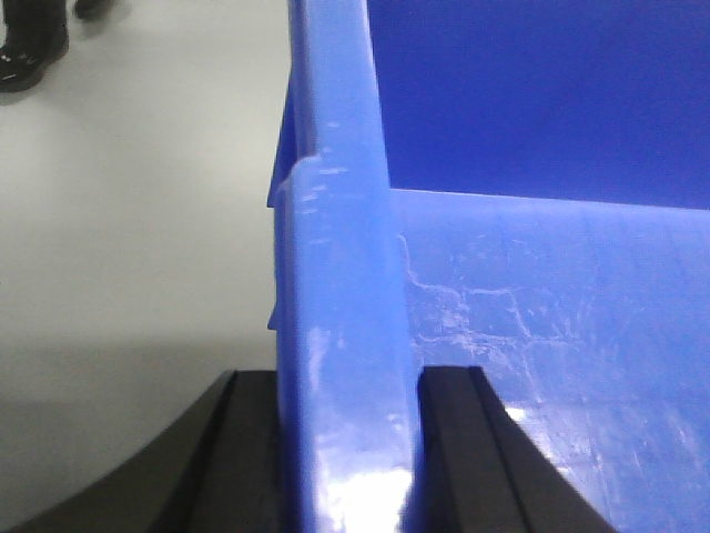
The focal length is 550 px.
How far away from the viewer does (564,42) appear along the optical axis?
0.766 feet

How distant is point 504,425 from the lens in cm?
9.2

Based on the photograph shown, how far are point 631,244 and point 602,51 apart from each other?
0.157 metres

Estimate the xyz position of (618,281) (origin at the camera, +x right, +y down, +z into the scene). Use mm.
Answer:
(169, 23, 334)

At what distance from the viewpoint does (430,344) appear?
0.960 feet

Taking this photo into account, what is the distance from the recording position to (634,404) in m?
0.303

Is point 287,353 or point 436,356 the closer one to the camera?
point 287,353

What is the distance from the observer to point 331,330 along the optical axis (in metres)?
0.101

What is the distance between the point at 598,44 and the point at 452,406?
20.3cm

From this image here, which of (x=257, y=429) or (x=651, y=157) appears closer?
(x=257, y=429)

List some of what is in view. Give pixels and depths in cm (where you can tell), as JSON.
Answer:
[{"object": "blue bin", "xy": [555, 323], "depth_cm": 30.9}, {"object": "dark shoe", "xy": [24, 62]}]

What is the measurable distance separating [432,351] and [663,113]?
0.562 feet

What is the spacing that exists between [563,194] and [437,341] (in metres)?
0.126

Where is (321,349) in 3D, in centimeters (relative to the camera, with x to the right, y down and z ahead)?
(-0.3, 1.9, 9.9)

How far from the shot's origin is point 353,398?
9.4cm

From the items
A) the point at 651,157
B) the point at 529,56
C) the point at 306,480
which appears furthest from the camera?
the point at 651,157

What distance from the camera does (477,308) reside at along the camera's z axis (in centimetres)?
30.5

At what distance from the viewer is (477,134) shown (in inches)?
10.95
